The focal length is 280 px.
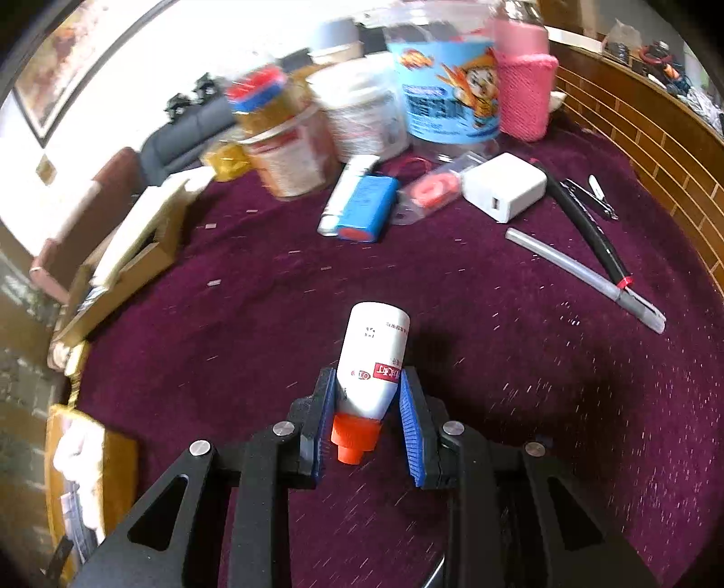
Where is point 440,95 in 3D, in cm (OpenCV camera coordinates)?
(6.5, -17.8, 18.0)

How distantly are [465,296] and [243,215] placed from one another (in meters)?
0.260

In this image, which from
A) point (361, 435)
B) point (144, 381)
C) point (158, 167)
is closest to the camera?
point (361, 435)

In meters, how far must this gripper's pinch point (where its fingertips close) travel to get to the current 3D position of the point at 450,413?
0.054

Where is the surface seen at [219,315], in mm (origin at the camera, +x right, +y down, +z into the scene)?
(-128, 8, 224)

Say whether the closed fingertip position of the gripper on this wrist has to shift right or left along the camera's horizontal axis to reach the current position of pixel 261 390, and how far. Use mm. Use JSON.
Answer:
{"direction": "left", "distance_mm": 72}

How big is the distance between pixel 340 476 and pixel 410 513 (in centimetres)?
4.5

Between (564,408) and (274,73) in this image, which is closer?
(564,408)

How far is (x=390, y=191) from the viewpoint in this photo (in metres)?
0.223

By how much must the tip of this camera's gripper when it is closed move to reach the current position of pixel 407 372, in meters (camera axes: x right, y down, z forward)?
(0.018, -0.008, -0.012)

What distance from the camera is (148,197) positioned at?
0.347 meters

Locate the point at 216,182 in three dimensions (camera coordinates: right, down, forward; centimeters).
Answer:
(-24.4, -20.6, 38.4)

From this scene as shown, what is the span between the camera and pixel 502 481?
0.211ft

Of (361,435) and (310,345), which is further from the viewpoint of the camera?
(310,345)

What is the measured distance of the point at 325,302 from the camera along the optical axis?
20.0 cm

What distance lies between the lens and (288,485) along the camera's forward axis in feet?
0.218

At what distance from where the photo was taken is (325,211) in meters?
0.247

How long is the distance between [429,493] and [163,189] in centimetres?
53.0

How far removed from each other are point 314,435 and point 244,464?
23 mm

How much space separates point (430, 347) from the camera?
0.164 m

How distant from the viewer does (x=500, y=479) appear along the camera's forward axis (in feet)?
0.212

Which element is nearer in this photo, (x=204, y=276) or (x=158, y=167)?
(x=204, y=276)

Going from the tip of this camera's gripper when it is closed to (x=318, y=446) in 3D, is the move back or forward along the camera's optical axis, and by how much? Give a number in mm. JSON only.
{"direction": "back", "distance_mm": 55}

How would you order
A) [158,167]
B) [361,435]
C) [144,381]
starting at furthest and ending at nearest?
[158,167] > [144,381] > [361,435]

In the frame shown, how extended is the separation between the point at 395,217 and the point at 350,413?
16.5 cm

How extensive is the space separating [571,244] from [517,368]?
11.4 centimetres

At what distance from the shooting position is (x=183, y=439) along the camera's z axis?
170 mm
